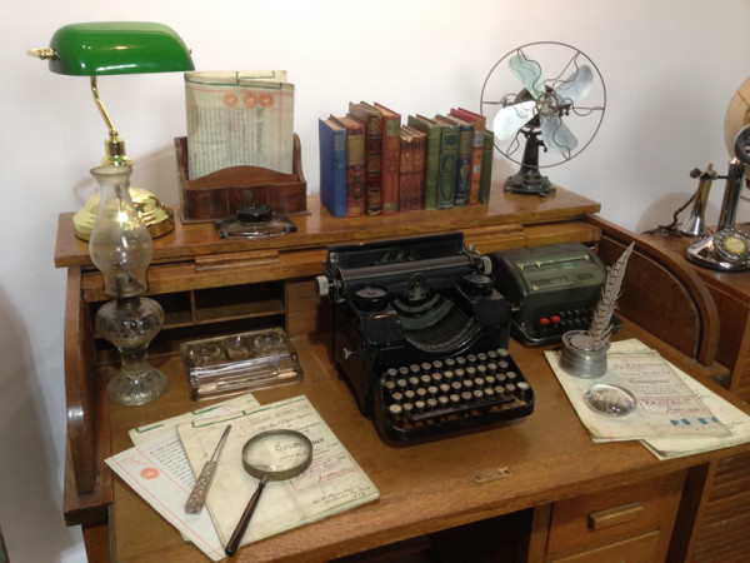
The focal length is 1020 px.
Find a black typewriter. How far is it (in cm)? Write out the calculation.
Position in the image: (421, 335)
Edges: (351, 245), (489, 423)
Size in pixels = √((489 - 351)² + (423 - 245)²) = 225 px
Real size ≈ 40.8 cm
Depth = focal length × real size / size in pixels = 1020 × 40.8 / 225 = 185.0 cm
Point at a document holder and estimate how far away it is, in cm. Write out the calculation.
Position in the image: (240, 188)
Edges: (180, 189), (306, 187)
Size in pixels = √((306 - 180)² + (189 - 187)²) = 126 px
Real size ≈ 25.5 cm
Depth = focal length × real size / size in pixels = 1020 × 25.5 / 126 = 206.4 cm
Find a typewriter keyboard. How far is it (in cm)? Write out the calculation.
Position in the image: (451, 394)
Edges: (375, 409), (528, 383)
Size in pixels = √((528 - 375)² + (409 - 383)²) = 155 px
Real size ≈ 26.9 cm
Depth = focal length × real size / size in pixels = 1020 × 26.9 / 155 = 177.0 cm
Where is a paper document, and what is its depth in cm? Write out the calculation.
Position in the image: (284, 496)
Edges: (189, 458), (376, 488)
Size in pixels = √((376 - 189)² + (488 - 458)²) = 189 px
Real size ≈ 30.5 cm
Depth = focal length × real size / size in pixels = 1020 × 30.5 / 189 = 164.6 cm
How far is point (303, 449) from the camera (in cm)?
169.6
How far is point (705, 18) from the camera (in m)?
2.664
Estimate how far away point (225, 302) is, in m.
2.073
